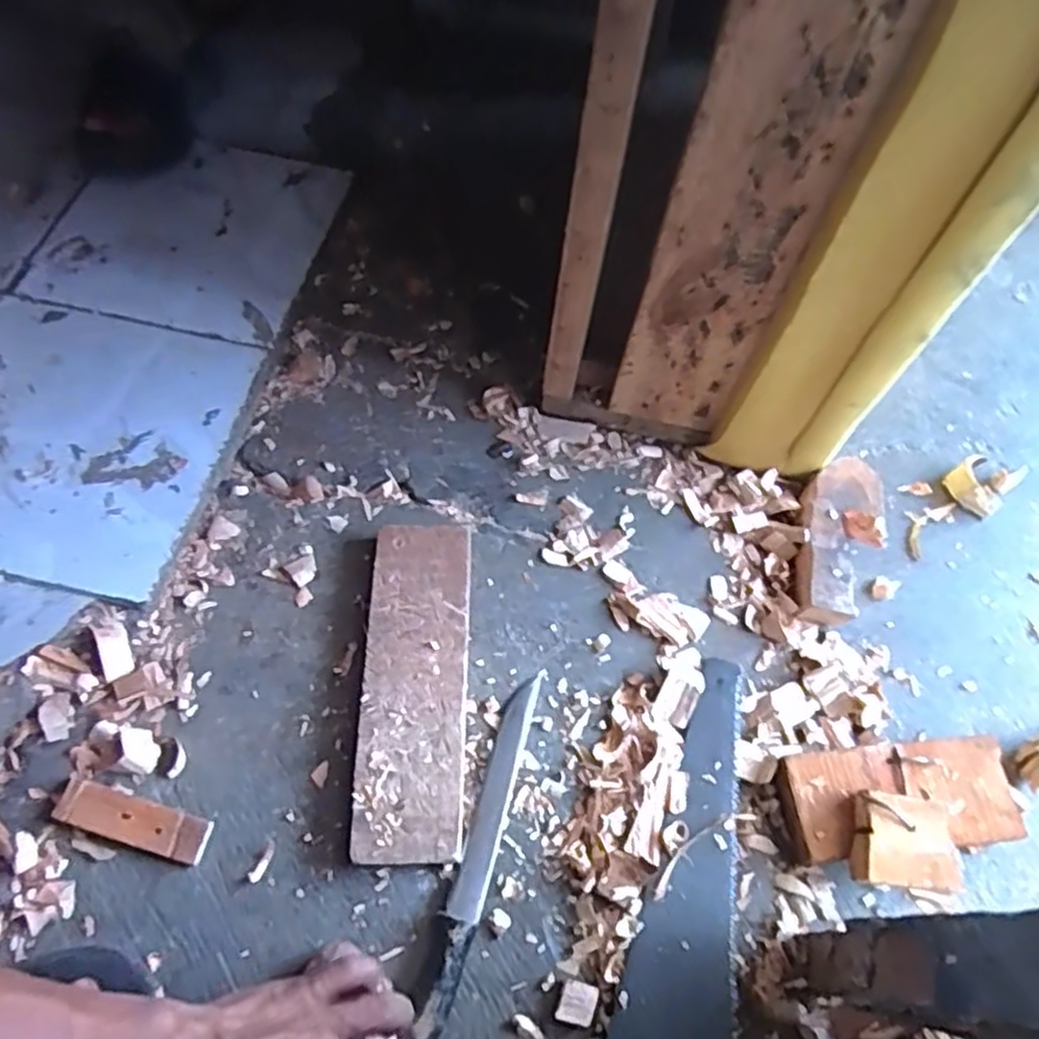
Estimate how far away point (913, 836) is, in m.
0.53
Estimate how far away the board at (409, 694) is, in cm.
61.4
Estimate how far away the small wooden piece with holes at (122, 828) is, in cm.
56.0
